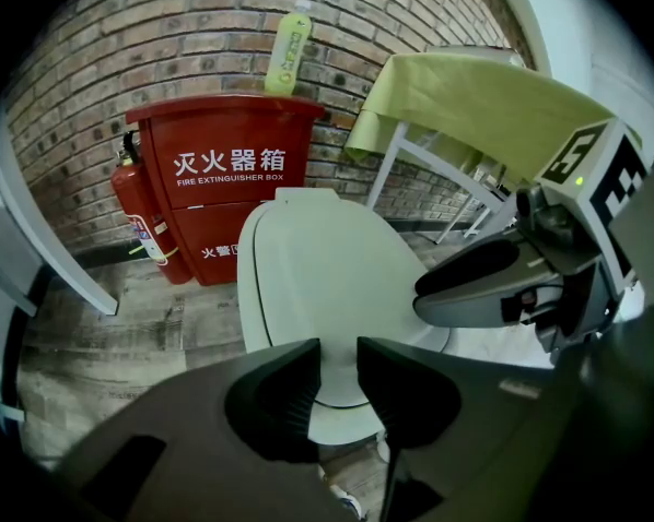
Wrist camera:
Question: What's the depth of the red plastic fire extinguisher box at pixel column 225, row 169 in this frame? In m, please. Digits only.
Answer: 0.272

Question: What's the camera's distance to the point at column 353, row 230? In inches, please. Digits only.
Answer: 7.0

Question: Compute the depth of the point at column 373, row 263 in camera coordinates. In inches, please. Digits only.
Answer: 6.0

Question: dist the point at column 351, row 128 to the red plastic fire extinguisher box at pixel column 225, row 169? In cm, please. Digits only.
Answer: 41.5

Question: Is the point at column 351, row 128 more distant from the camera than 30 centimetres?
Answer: yes

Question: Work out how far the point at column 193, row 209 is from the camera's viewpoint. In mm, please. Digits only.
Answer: 301

